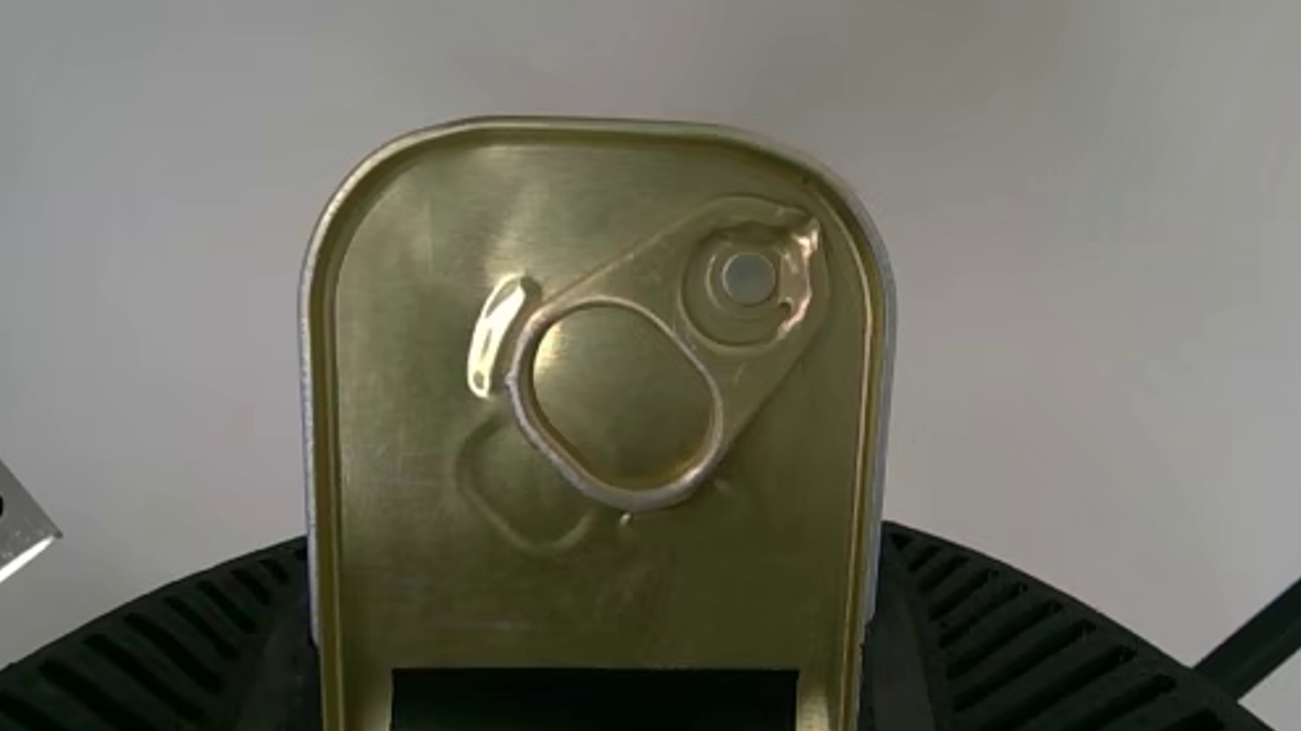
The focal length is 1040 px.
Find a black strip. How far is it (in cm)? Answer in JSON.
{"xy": [474, 711], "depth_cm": 10.1}
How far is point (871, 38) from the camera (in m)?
0.268
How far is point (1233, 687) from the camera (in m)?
0.302
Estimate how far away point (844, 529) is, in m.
0.100
